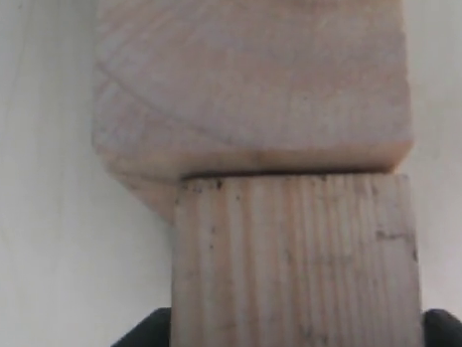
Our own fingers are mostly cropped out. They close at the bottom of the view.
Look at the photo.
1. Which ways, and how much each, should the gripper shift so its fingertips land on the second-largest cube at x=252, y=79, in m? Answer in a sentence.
The gripper-frame move from the fingertips to the second-largest cube at x=252, y=79 is 0.008 m to the left, 0.062 m up and 0.008 m back.
